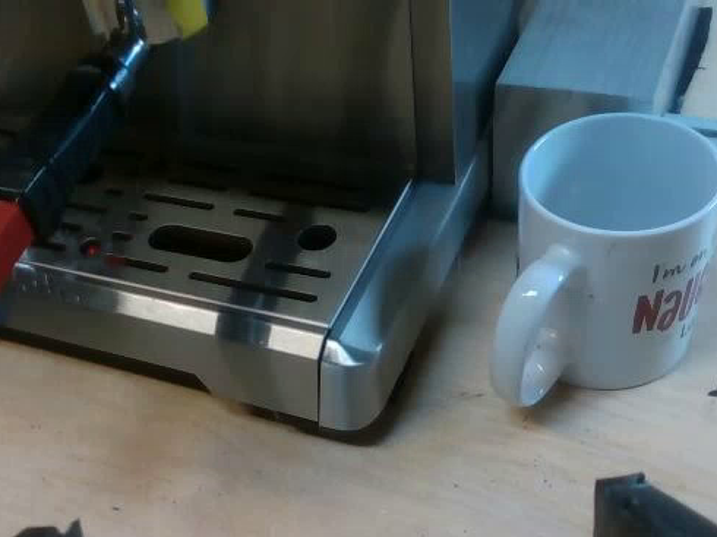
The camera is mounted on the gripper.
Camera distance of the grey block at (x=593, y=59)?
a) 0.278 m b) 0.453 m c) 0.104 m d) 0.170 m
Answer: b
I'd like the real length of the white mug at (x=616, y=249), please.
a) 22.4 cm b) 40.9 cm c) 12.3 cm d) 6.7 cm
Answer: c
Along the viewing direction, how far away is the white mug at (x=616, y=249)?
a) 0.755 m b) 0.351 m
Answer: b
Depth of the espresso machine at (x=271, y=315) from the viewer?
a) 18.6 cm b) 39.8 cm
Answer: b
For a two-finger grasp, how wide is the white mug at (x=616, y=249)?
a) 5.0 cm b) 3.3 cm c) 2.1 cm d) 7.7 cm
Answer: d
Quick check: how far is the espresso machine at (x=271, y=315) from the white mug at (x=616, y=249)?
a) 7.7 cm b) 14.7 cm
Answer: b
